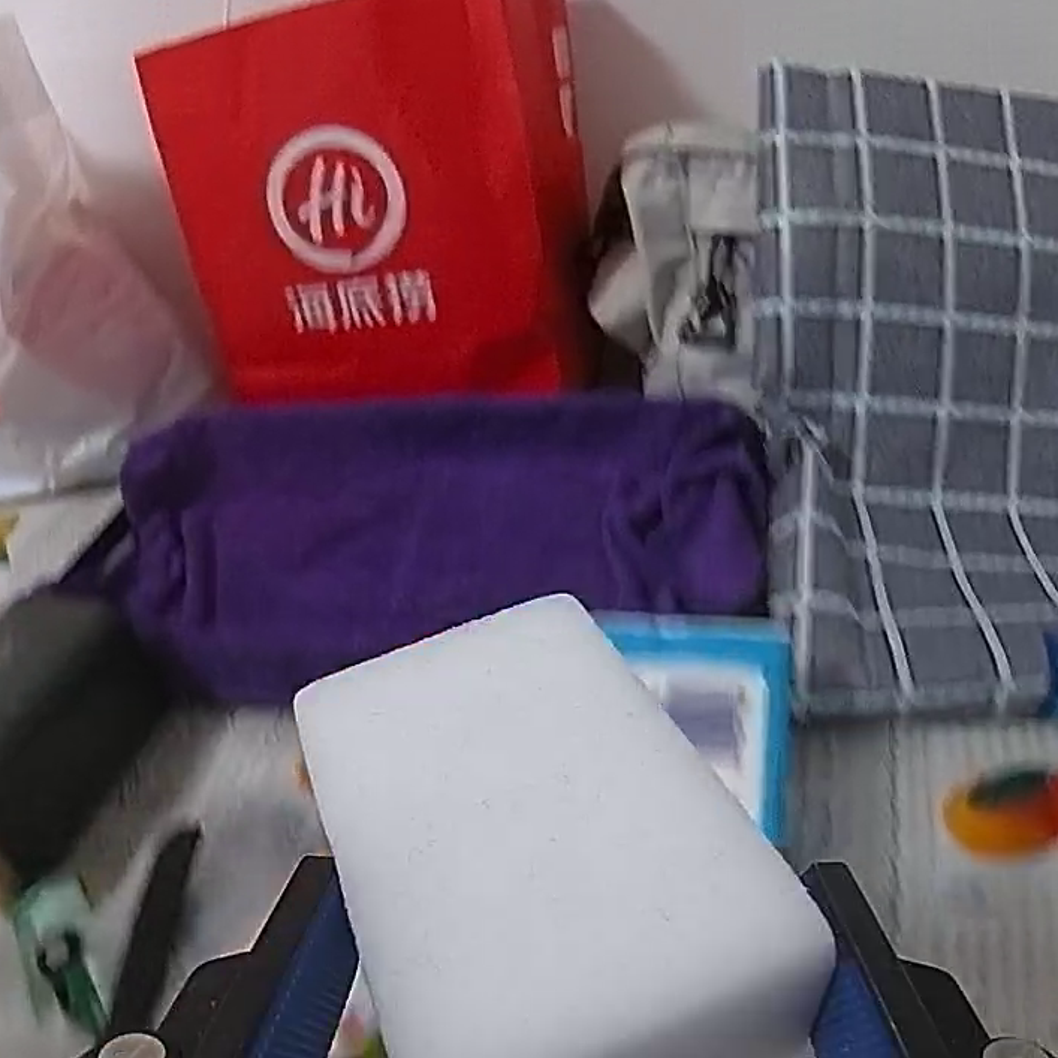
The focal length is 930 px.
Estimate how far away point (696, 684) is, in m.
0.285
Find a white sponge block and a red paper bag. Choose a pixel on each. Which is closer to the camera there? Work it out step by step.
White sponge block: at (593, 952), depth ≈ 9.5 cm
Red paper bag: at (368, 156), depth ≈ 44.4 cm
Comparison: 9.5 < 44.4
Closer to the camera: white sponge block
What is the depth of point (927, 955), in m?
0.265
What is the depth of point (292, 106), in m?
0.430
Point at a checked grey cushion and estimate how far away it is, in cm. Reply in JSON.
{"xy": [1000, 298], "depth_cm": 38.0}
